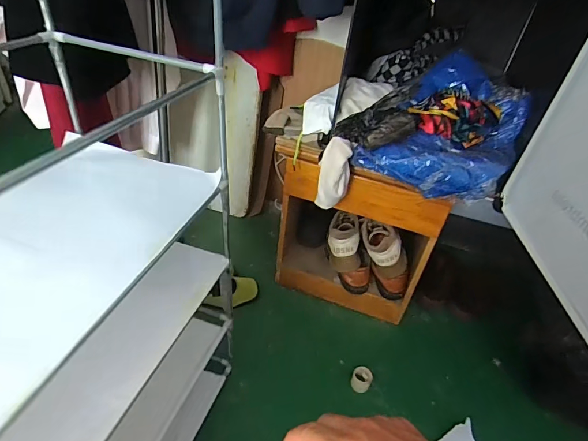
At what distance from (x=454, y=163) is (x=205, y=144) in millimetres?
954

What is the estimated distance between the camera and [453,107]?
760mm

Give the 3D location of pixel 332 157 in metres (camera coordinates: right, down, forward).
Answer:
(0.077, -0.128, 0.757)

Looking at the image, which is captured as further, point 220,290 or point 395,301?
point 395,301

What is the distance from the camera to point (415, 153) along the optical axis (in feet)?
2.232

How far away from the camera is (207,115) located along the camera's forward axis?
1.333m

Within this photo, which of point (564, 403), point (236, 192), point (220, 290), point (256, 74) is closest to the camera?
point (220, 290)

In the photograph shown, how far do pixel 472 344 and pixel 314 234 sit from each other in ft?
2.019

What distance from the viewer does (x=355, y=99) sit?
79.7 centimetres

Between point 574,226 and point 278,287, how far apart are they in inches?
31.27

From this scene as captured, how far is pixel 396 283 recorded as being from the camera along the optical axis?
106.4 centimetres

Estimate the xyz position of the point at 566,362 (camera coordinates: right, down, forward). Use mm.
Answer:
(664, 346, 911)

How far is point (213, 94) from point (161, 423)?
1028mm

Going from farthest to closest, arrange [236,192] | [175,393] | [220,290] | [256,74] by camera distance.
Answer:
[236,192] > [256,74] > [220,290] > [175,393]

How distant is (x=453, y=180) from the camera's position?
0.684 meters

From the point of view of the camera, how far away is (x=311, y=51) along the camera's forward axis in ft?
3.872

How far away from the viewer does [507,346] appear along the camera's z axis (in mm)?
1083

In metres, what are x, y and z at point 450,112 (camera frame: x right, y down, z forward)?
(0.320, -0.221, 0.764)

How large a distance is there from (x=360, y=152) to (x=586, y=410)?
825mm

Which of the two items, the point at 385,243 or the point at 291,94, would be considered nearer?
the point at 385,243

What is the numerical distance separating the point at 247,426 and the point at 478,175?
2.430 ft

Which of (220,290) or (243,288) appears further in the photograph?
(243,288)

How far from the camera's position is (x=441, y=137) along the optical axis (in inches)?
30.11
